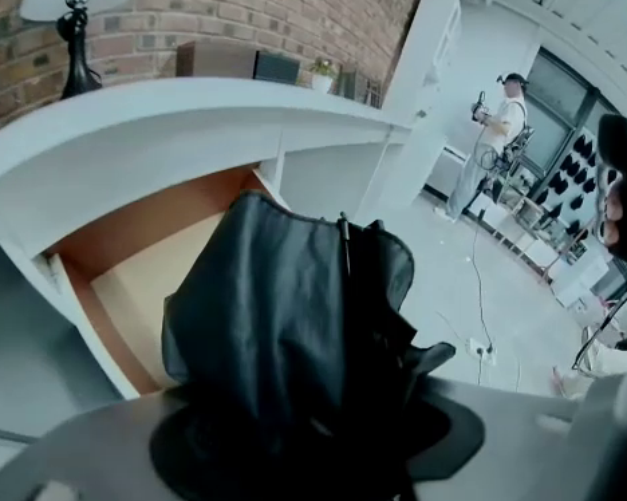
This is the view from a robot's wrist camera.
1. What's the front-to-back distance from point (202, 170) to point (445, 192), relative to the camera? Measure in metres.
2.102
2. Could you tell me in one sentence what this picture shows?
A wide-angle view of a bright room shows a black bag-like object in front of an open drawer, with a person wearing headgear standing in the background near a brick wall.
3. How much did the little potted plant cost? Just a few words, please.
Can't tell from a photo.
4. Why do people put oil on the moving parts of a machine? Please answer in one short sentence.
Oil reduces friction and wear between the parts.
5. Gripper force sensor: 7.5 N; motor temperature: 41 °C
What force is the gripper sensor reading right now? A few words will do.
7.5 N
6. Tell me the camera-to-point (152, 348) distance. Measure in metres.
0.208
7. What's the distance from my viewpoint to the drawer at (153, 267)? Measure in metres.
0.256
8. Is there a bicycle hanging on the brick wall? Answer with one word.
No
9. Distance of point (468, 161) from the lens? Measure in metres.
1.620
